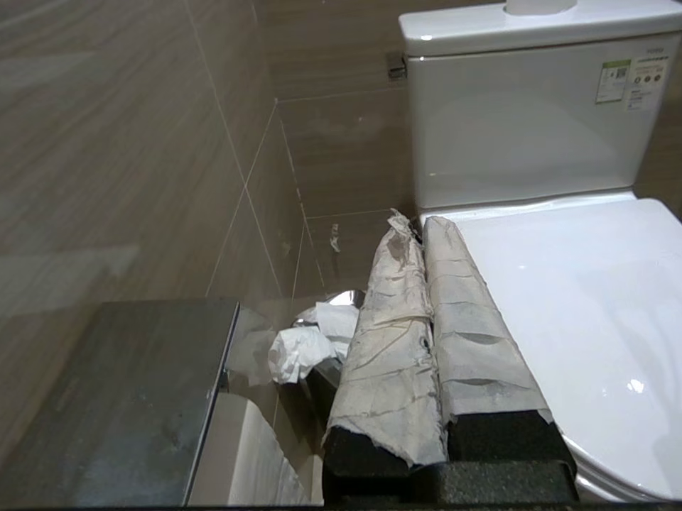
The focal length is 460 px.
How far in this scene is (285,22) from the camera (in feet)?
2.93

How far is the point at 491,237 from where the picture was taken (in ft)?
2.41

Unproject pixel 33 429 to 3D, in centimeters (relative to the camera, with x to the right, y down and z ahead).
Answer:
(-17.8, 10.1, 27.6)

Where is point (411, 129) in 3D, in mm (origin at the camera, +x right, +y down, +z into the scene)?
(119, -212, 771)

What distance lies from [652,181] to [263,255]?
0.96 m

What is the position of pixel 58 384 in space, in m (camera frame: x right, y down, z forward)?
(-0.178, 0.082, 0.300)

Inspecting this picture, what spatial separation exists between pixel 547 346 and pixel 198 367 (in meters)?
0.44

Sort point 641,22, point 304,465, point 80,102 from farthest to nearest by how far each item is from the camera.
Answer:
point 304,465 → point 641,22 → point 80,102

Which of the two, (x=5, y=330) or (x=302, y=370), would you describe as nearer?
(x=5, y=330)

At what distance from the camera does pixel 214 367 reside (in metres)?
0.29

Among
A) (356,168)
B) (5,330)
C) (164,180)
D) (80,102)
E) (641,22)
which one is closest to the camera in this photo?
(5,330)

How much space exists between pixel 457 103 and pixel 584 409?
48.2cm

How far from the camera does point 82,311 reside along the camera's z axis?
33.3 cm

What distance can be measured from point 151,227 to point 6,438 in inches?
8.52

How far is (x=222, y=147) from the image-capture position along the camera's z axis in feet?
2.13

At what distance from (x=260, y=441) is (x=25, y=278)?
0.715ft

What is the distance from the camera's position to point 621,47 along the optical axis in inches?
26.02

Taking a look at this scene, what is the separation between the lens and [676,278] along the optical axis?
0.61 meters

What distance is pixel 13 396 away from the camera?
0.27 metres

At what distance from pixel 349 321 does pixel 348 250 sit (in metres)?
0.44

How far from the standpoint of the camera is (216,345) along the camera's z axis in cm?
31.0

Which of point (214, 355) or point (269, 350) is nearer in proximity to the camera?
point (214, 355)
